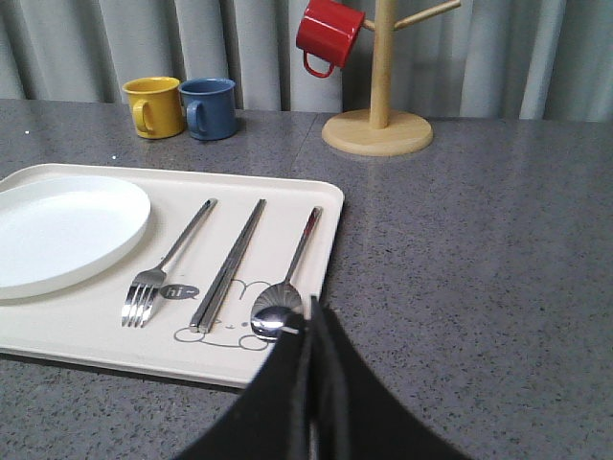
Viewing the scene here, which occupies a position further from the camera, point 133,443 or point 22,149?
point 22,149

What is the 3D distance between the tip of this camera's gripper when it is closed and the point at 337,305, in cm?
24.2

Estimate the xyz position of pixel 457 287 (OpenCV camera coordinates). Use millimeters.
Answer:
(120, 54, 368)

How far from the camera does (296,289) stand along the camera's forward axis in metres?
0.37

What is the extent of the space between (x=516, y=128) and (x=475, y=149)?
9.9cm

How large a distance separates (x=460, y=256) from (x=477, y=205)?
0.10 meters

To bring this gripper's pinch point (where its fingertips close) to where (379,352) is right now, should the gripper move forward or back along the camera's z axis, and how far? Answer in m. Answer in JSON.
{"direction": "forward", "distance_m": 0.198}

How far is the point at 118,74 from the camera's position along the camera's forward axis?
2.518ft

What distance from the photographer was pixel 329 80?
70.8cm

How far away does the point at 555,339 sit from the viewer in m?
0.32

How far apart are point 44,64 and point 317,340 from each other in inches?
33.23

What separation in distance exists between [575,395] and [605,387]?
2.1cm

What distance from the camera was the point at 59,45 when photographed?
0.76 meters

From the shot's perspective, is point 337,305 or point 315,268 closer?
point 337,305

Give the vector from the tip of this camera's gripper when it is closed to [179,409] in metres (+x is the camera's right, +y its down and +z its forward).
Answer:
(-0.076, 0.081, 0.165)

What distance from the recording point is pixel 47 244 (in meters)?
0.42

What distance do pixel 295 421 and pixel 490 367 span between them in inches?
10.57

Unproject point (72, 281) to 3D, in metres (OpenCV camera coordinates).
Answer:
(-0.181, 0.049, 0.372)

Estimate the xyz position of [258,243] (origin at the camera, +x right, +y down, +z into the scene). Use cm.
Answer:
(-4.1, 2.3, 42.5)

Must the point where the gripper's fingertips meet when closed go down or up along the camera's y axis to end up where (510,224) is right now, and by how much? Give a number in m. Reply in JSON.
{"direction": "up", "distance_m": 0.027}

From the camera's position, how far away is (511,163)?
0.56 m

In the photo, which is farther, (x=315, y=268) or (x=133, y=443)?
(x=315, y=268)

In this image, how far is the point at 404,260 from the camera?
40.0cm

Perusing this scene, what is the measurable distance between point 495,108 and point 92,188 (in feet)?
1.80

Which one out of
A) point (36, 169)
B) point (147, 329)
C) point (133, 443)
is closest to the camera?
point (133, 443)

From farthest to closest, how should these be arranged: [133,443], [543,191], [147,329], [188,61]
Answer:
[188,61], [543,191], [147,329], [133,443]

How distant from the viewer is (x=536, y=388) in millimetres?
287
